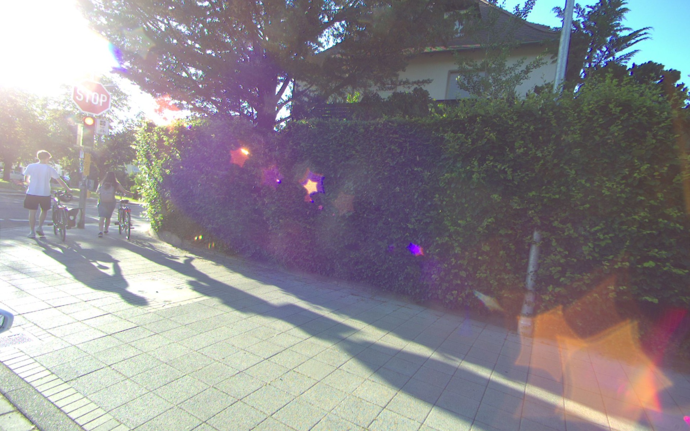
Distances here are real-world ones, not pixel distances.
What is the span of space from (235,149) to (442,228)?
4.41m

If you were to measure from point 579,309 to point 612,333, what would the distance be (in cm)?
47

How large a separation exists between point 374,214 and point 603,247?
3107mm

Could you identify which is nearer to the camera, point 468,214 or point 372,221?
point 468,214

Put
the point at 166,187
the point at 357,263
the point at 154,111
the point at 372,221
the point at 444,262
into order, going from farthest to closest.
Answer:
the point at 154,111 → the point at 166,187 → the point at 357,263 → the point at 372,221 → the point at 444,262

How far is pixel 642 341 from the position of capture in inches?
167

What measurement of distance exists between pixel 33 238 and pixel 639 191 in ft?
36.5

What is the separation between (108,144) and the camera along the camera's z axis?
33.1 m

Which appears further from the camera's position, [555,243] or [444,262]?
[444,262]

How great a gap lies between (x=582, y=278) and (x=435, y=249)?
188 centimetres

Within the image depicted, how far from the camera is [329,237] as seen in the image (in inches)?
251

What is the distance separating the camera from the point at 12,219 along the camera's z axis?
35.8ft

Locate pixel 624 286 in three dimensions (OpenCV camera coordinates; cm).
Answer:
(334, 71, 426)

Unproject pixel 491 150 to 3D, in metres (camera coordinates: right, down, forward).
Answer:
(2.00, -1.00, 4.89)

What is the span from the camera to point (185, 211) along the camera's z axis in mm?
8273

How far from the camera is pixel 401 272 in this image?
18.9ft

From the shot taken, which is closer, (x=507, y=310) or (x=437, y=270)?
(x=507, y=310)

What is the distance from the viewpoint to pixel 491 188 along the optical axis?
492 centimetres

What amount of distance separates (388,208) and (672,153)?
3.52 m

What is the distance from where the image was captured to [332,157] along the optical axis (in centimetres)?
629

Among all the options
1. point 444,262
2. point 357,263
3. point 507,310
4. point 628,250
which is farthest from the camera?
point 357,263

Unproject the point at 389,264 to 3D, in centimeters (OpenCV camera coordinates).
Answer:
(70, 62, 585)

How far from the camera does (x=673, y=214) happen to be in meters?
3.97
